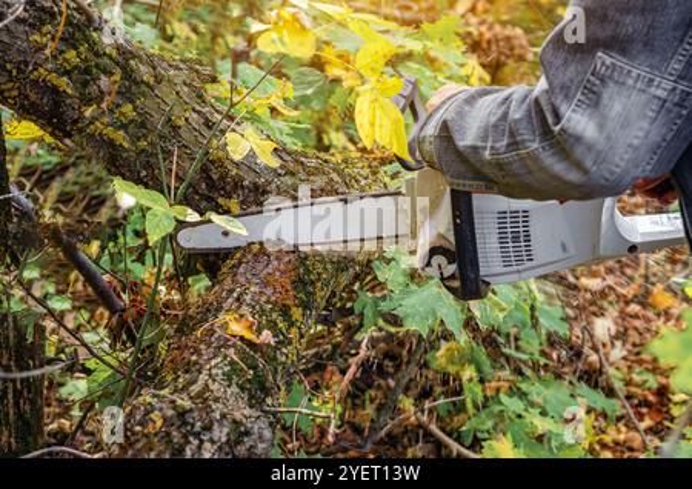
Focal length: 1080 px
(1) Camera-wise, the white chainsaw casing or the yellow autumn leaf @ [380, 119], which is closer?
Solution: yellow autumn leaf
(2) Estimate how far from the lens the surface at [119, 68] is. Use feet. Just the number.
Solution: 5.6
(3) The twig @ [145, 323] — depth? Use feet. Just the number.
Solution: 5.2
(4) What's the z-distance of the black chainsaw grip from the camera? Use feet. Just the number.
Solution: 5.6
